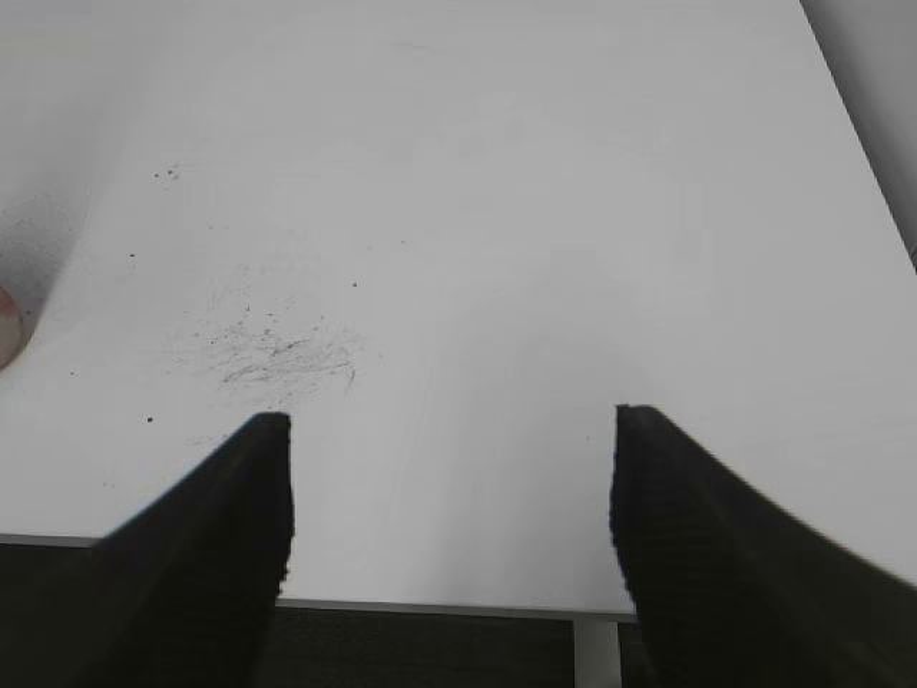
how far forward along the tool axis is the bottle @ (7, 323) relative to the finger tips about 262 mm
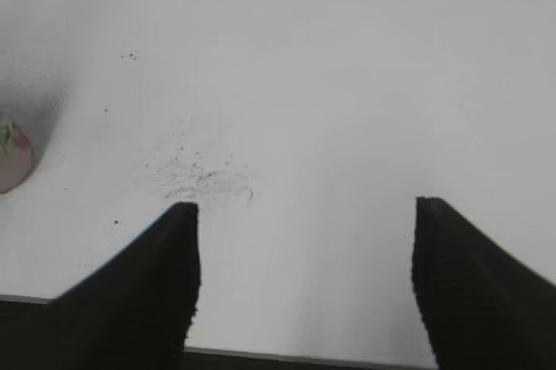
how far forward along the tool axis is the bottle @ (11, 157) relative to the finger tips about 253 mm
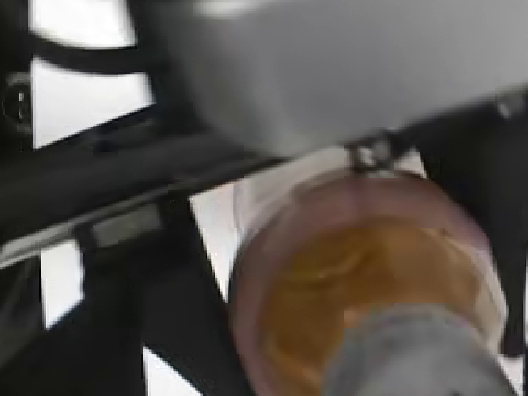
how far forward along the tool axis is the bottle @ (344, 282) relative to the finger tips about 20 mm
